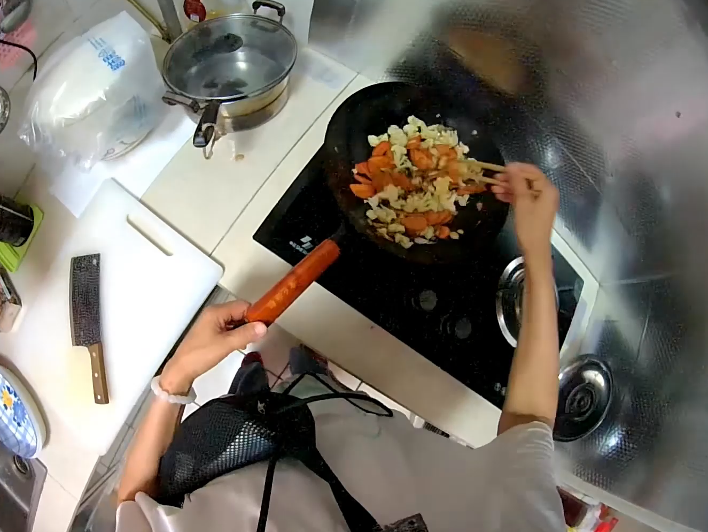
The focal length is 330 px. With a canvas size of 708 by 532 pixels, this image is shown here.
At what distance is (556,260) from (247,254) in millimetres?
722

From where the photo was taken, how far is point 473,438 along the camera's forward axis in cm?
59.0

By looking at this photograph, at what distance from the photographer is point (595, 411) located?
0.538 m

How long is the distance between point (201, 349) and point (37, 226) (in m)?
0.568

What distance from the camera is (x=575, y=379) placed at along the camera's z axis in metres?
0.599

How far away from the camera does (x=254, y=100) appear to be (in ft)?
1.855

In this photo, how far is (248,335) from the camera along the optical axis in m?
0.350

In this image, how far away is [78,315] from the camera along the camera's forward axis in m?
0.451

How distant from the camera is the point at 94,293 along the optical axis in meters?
0.472

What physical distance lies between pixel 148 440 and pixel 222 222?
40.7 centimetres

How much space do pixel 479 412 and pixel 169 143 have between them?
842 mm

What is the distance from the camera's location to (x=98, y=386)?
0.437m

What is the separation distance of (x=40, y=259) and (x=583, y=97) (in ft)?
5.071

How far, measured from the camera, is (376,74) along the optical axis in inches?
26.80

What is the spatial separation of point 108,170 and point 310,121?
43.4 centimetres

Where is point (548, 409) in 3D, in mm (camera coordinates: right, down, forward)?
(249, 170, 326)

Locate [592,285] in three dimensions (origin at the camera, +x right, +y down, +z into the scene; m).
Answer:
(0.700, 0.043, 0.766)

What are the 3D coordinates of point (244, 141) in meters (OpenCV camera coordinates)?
(-0.215, -0.255, 0.604)
